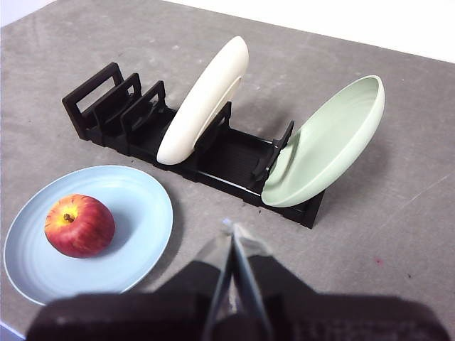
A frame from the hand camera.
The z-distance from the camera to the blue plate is 433 mm.
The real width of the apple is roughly 76 mm.
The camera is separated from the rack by 501 mm.
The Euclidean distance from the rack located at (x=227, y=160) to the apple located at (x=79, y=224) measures 231 mm.
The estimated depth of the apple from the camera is 352 mm.
